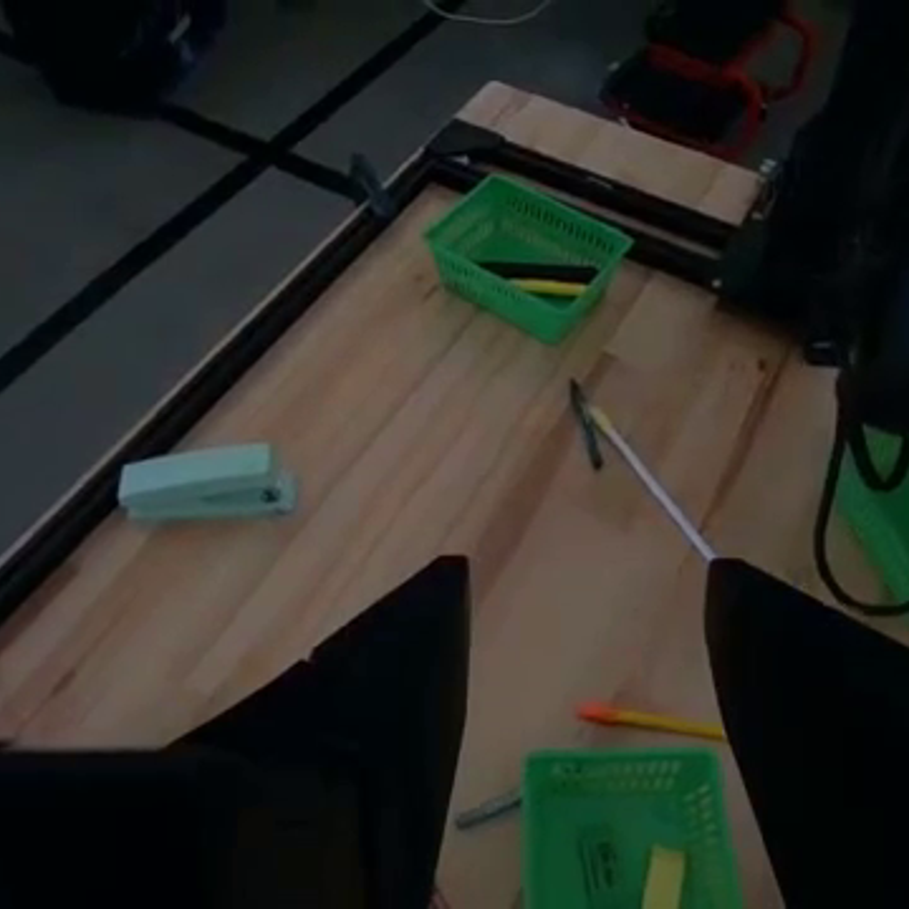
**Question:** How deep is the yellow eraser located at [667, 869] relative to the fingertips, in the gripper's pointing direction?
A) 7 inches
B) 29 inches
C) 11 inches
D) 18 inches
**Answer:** C

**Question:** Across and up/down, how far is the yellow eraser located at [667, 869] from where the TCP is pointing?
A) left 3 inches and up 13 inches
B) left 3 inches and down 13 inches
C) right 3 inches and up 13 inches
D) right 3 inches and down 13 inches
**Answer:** D

